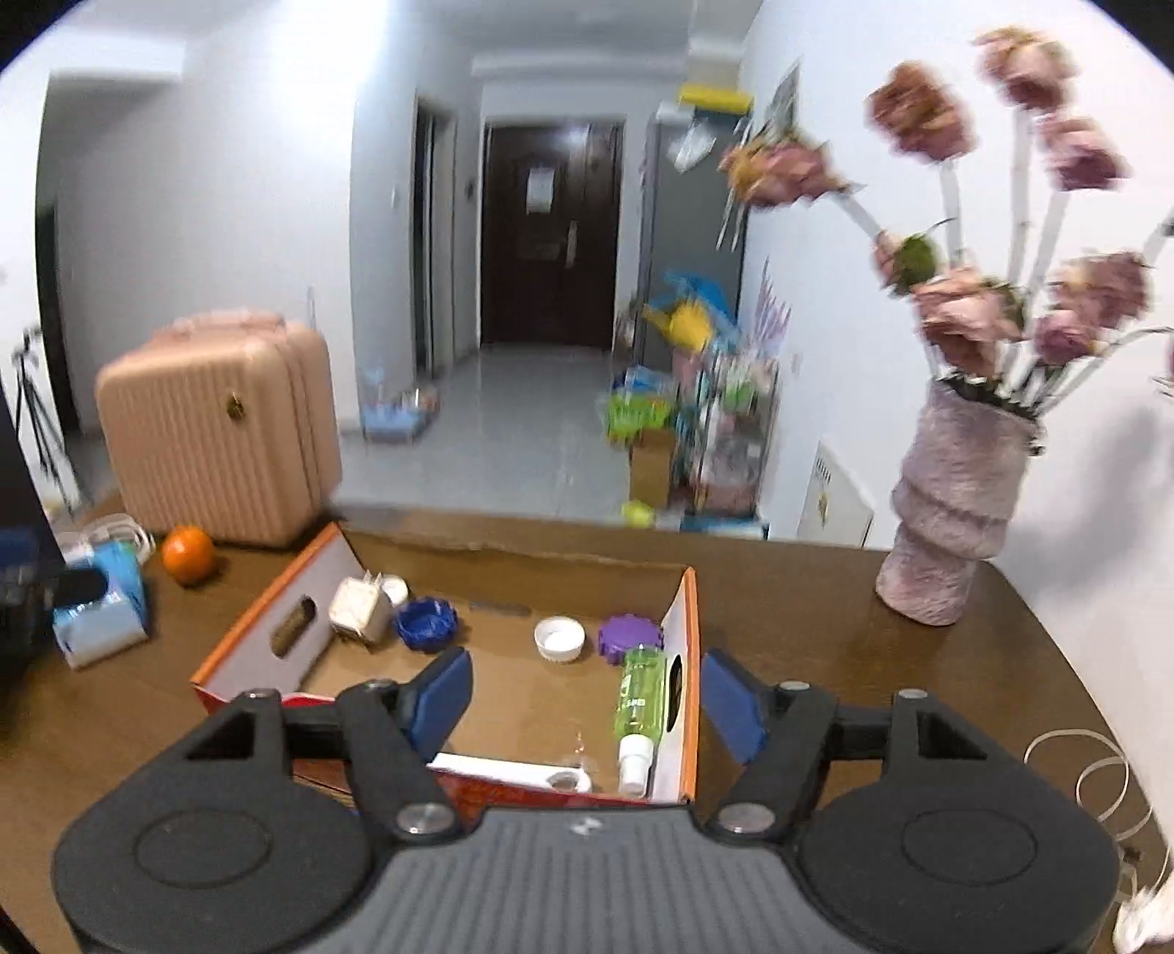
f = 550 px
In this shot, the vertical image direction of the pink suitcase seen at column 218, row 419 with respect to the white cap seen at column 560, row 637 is up.
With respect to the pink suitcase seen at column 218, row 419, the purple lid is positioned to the right in the frame.
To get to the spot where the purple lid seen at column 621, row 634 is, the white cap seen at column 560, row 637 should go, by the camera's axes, 0.052 meters to the right, 0.002 meters up and 0.000 meters forward.
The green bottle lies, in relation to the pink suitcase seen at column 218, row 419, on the right side of it in the image.
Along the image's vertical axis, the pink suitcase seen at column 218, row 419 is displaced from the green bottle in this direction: up.
